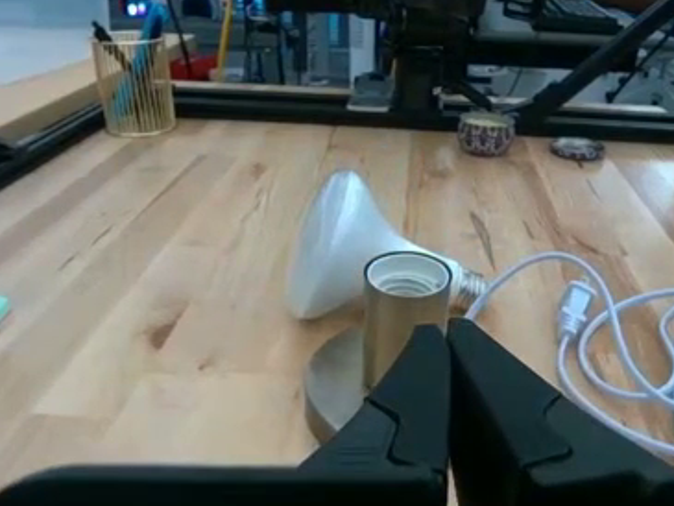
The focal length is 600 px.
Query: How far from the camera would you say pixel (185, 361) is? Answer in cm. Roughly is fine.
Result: Approximately 36 cm
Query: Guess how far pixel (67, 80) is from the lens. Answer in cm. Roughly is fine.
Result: Approximately 84 cm
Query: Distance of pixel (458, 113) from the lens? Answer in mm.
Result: Approximately 720 mm
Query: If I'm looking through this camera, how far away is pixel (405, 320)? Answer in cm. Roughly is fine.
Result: Approximately 27 cm
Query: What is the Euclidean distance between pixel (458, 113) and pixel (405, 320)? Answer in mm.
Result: Approximately 506 mm
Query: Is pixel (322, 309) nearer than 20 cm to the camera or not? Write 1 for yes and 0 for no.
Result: 0
